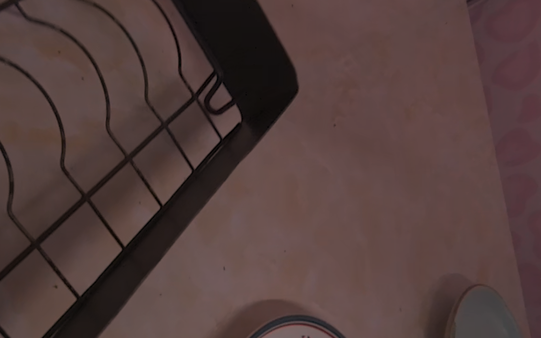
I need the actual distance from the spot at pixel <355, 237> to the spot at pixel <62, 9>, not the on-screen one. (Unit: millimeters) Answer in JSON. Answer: {"estimate_mm": 293}
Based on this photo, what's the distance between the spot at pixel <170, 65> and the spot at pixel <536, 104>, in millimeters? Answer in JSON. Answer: {"estimate_mm": 654}
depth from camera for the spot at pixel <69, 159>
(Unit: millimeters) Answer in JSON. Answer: {"estimate_mm": 234}
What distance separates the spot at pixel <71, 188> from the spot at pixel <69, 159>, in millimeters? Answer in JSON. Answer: {"estimate_mm": 15}
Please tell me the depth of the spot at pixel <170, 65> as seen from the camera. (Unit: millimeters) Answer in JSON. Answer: {"estimate_mm": 299}
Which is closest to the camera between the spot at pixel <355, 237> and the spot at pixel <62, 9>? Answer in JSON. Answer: {"estimate": "spot at pixel <62, 9>"}
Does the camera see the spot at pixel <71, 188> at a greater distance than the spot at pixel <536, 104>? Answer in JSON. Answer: {"estimate": false}
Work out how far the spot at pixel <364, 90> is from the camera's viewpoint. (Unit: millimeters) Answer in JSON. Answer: {"estimate_mm": 513}
